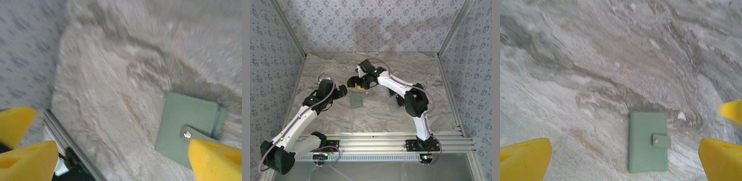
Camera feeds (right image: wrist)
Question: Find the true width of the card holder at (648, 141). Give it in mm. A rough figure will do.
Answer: 80 mm.

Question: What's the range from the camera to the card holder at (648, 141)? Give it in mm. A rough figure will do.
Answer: 269 mm.

